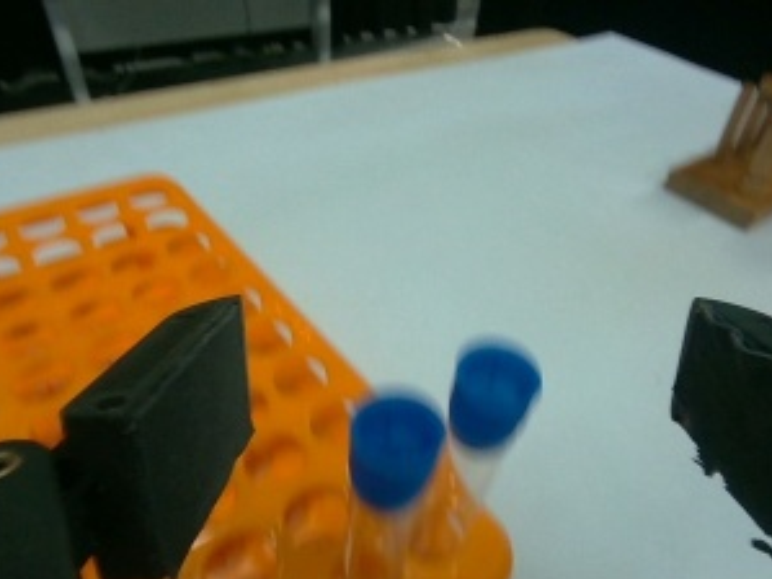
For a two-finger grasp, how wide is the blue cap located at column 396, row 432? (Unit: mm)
14
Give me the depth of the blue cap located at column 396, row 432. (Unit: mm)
94
